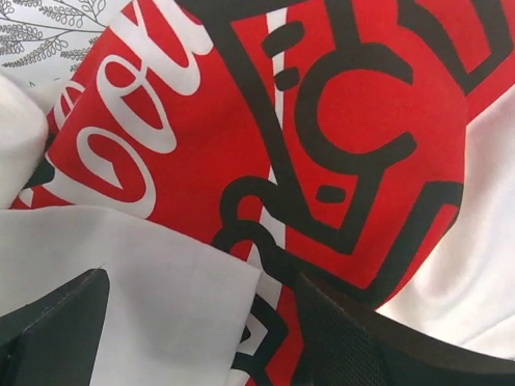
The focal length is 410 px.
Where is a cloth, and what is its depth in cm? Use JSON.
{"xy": [259, 118], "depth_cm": 13.6}
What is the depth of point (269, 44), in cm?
13.2
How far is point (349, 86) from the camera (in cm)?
13.0
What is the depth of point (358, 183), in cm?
13.4
